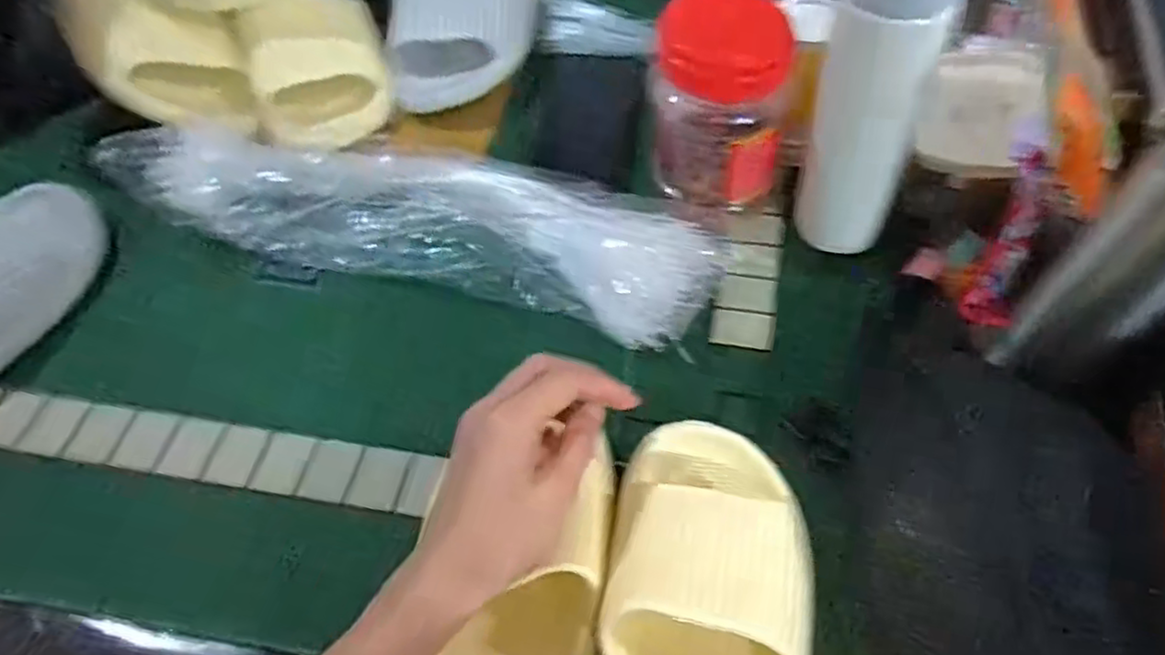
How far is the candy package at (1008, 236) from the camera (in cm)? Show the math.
Edge pixels: (1043, 123), (968, 323)
Actual size ≈ 14.4 cm
Size in the image = √((1043 − 968)² + (323 − 123)²) = 214 px
Focal length ≈ 720 px
Distance = focal length × actual size / size in the image = 720 × 14.4 / 214 = 48.4 cm
